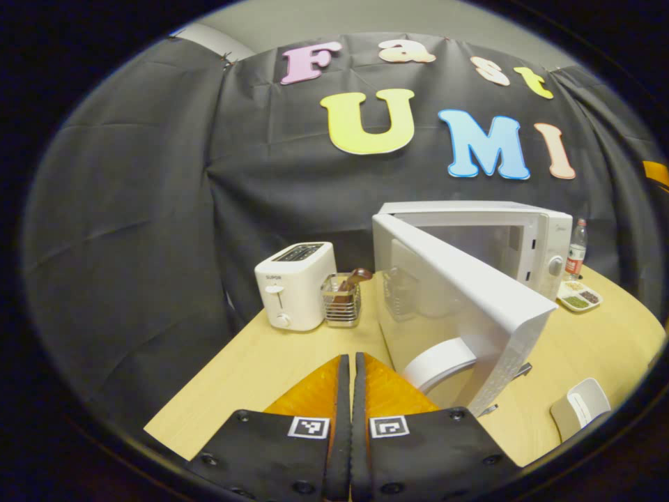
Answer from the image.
### Give me the range from the camera to the spot at (372, 249). [mm] Format: JSON
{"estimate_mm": 792}

### How far away from the viewer does the spot at (219, 208) sit (mm)? Format: JSON
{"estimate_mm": 804}

### Depth estimate for the spot at (299, 344), please. [mm] Format: JSON
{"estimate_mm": 455}

### The spot at (242, 164) vs the spot at (183, 261), which is nearer the lens? Format: JSON
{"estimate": "spot at (183, 261)"}

### How far from the camera would you say the spot at (431, 108) is (mm)? Format: JSON
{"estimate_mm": 604}

### Camera distance of the spot at (187, 208) (mm)? Format: JSON
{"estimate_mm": 670}

### Give me the direct distance from the spot at (187, 208) to the spot at (183, 261). [mm] Format: JSON
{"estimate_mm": 217}

